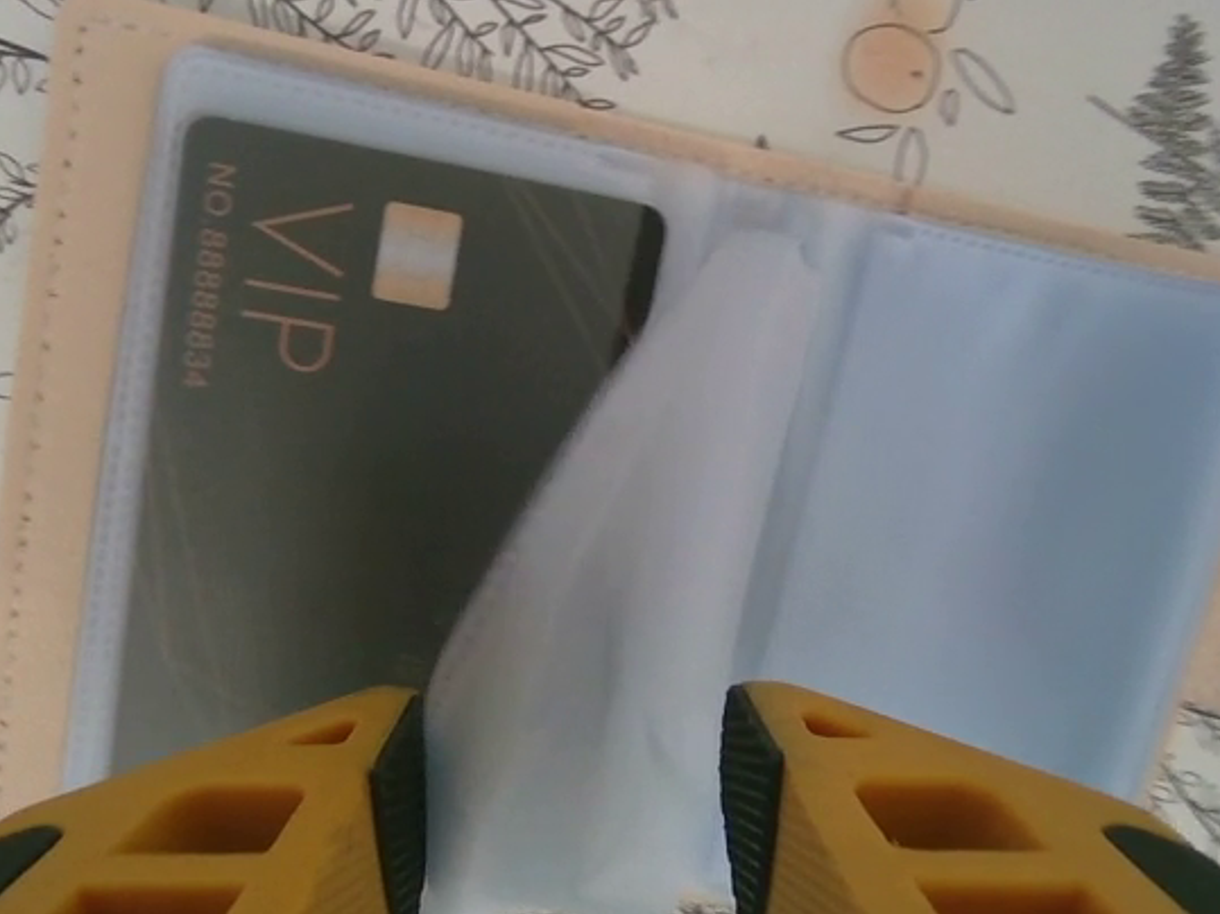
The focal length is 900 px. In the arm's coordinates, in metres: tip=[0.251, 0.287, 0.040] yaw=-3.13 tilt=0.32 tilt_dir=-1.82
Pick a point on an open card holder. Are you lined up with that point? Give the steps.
Open card holder: pixel (1024, 478)
Where the gripper would land: (567, 669)
Offset right in the picture ≈ 0.063 m
Offset up in the picture ≈ 0.020 m
Picture right, in the arm's axes = (cos(yaw), sin(yaw)) = (cos(-3.13), sin(-3.13)) = (-1.000, -0.012)
Picture up, in the arm's axes = (-sin(yaw), cos(yaw)) = (0.012, -1.000)
Move = offset right × picture right + offset up × picture up = 0.063 × (-1.000, -0.012) + 0.020 × (0.012, -1.000) = (-0.063, -0.021) m
New position = tip + move = (0.251, 0.287) + (-0.063, -0.021) = (0.188, 0.266) m
Length of the move = √((-0.063)² + (-0.021)²) = 0.066 m
Lined up (within 0.02 m)? 0.066 ≥ 0.02, so no
